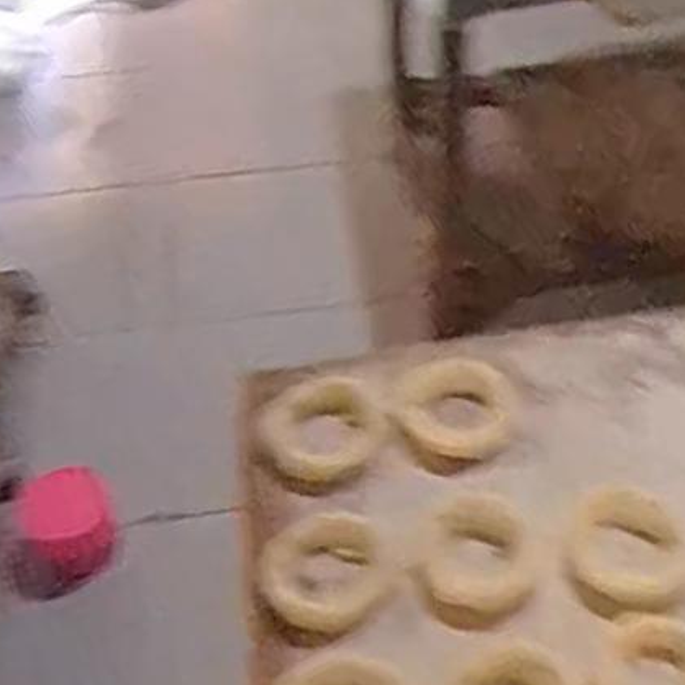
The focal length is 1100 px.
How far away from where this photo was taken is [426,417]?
631mm

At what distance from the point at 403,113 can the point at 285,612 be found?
5.811 ft

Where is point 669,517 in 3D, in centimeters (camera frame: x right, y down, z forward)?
(17.6, 9.4, 57.9)

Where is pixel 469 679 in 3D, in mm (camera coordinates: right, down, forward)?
(63, 164, 539)

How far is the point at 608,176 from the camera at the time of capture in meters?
2.120

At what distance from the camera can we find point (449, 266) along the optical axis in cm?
234.1

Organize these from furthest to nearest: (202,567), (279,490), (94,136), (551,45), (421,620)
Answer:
(94,136) → (551,45) → (202,567) → (279,490) → (421,620)

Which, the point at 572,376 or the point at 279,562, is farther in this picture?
the point at 572,376

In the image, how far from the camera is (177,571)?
1.736 meters

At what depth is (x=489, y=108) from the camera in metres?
2.098

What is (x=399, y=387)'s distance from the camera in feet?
2.112

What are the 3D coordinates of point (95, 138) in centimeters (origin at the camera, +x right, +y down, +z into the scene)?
(-53.0, -44.5, 243.0)

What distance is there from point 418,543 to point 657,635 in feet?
0.432

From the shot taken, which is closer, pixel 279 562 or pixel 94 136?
pixel 279 562

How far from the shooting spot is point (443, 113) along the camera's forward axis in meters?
2.143

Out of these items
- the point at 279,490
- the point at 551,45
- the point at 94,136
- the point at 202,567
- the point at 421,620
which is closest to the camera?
the point at 421,620

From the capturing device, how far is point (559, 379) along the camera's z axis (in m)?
0.662

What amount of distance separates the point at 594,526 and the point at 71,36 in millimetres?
2516

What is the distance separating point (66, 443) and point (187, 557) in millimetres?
505

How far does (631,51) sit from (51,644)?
141.3cm

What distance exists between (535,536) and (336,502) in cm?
11.0

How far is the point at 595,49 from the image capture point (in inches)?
77.93

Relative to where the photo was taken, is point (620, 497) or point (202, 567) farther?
point (202, 567)
